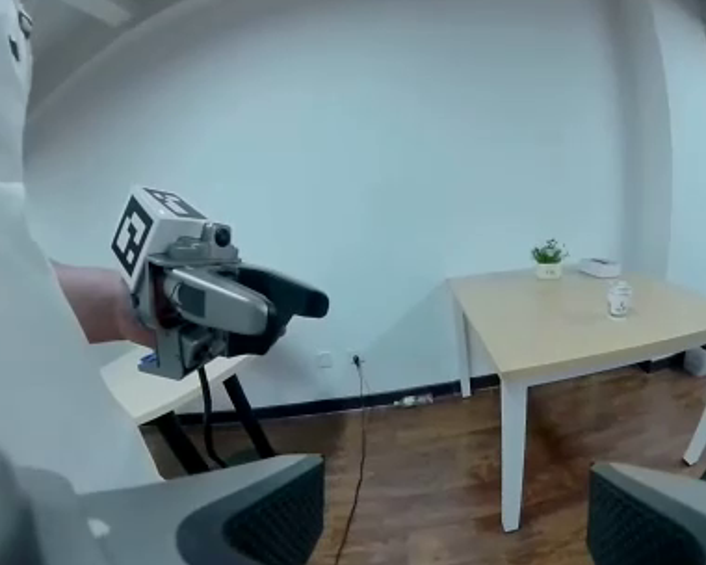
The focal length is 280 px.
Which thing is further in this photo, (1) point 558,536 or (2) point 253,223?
(2) point 253,223

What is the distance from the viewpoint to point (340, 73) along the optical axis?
4.484 ft

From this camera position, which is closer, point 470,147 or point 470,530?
point 470,530

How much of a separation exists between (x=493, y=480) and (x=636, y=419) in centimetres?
88.6

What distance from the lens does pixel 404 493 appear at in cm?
100.5

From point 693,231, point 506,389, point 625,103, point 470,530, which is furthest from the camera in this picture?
point 625,103

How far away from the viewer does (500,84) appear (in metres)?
1.202

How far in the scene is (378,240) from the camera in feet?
4.901

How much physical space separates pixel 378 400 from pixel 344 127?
61.59 inches

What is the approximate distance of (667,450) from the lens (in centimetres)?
58.9

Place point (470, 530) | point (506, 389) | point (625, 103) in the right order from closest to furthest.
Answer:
point (506, 389) < point (470, 530) < point (625, 103)

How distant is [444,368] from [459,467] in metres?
0.628

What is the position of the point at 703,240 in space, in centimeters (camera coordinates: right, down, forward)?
(197.3, -36.9, 82.9)

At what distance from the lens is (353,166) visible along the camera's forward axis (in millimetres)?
1446

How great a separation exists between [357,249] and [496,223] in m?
0.753

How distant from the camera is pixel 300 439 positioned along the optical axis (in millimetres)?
1575

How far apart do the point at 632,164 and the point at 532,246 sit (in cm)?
85.8

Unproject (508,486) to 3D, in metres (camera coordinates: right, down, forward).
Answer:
(0.426, 0.610, 0.609)

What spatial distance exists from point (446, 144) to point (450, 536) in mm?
1758

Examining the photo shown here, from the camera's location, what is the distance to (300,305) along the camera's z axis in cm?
29.5

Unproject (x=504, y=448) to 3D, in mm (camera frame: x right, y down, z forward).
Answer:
(378, 442, 581)

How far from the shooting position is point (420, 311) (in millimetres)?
1524

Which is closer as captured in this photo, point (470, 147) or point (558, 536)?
point (558, 536)
